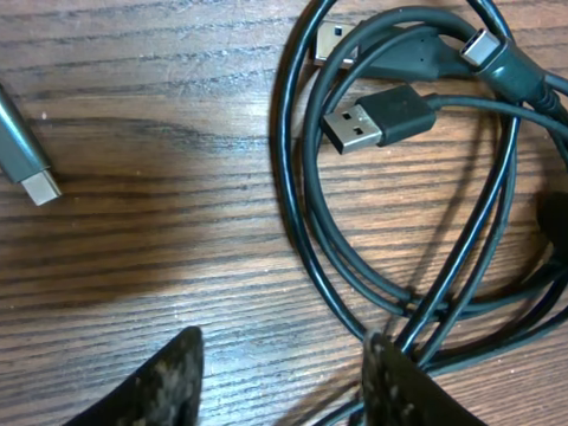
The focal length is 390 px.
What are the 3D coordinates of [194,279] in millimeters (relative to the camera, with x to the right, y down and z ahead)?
(-27, 20, 116)

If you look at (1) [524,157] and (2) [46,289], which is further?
(1) [524,157]

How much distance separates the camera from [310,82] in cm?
11.6

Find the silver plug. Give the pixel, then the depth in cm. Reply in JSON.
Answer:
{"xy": [10, 136], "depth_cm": 9.1}

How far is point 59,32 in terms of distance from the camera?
0.10 metres

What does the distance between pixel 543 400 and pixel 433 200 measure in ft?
0.38

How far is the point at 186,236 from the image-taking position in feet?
0.37

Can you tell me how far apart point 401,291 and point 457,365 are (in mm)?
43

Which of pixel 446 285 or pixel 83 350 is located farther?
pixel 446 285

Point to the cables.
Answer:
(524, 83)

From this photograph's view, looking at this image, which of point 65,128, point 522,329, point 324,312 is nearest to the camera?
point 65,128

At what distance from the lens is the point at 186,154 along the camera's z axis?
0.358ft

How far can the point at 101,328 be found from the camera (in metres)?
0.11

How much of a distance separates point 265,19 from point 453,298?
0.388 feet

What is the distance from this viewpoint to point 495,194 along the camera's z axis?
136 millimetres

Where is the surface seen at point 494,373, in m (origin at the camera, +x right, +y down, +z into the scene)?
(0.089, 0.068, 0.159)

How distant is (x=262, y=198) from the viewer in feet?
0.39

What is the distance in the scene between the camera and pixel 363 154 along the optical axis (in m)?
0.12

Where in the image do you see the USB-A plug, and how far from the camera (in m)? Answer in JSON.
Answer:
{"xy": [370, 118], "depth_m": 0.106}

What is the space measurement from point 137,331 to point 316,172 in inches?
2.78
